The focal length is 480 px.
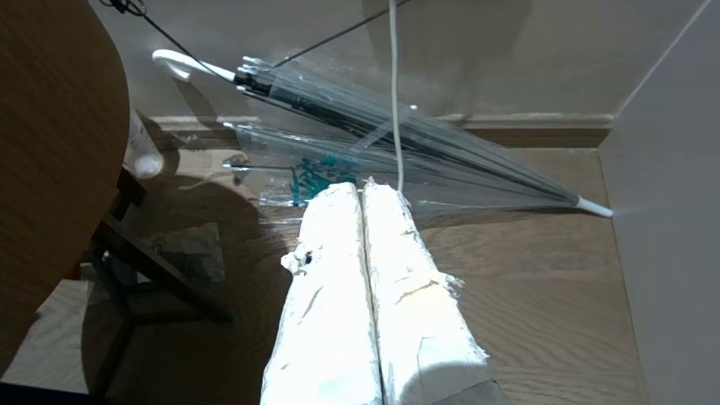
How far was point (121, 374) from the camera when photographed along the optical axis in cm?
66.8

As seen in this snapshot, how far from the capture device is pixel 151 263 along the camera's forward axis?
43.4 cm

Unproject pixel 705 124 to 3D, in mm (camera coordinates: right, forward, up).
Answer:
(391, 579, 87)

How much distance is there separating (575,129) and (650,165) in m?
0.151

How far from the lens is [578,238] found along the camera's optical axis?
77.5 centimetres

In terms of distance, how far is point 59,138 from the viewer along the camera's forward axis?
0.854 feet

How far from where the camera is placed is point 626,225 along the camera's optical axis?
2.441 ft

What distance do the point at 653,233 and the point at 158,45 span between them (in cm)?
72.0

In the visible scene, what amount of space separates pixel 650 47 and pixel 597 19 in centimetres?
10.0

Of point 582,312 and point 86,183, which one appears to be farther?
point 582,312

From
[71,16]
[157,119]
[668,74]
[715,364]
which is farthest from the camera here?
[157,119]

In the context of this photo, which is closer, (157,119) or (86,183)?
(86,183)

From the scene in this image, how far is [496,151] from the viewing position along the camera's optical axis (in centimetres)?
74.3

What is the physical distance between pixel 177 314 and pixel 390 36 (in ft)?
1.628

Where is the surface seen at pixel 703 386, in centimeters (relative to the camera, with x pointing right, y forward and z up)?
(38.8, 56.0, -20.9)

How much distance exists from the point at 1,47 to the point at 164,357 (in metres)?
0.573

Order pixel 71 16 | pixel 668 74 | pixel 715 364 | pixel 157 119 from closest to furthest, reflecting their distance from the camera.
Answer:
pixel 71 16 < pixel 715 364 < pixel 668 74 < pixel 157 119

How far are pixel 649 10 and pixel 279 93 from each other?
1.534 ft

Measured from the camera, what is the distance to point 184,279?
0.507 m

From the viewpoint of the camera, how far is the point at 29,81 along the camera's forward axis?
234 mm

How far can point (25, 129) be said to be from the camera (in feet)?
0.769

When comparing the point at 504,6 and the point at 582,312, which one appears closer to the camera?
the point at 504,6

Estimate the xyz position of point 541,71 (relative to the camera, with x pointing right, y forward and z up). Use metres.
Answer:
(0.251, 0.701, 0.182)
